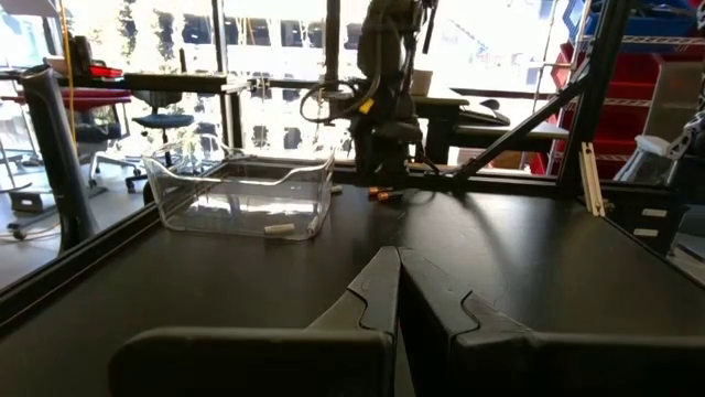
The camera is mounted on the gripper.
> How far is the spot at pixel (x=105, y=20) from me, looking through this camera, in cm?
about 274.8 cm
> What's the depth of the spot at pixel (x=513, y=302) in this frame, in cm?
about 39.6 cm
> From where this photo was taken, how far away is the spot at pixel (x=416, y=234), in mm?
about 550 mm
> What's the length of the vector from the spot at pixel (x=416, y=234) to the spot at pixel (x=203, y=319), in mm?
about 323 mm
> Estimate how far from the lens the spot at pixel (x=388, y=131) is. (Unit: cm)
about 52.0 cm
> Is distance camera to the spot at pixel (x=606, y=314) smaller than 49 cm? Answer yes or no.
yes
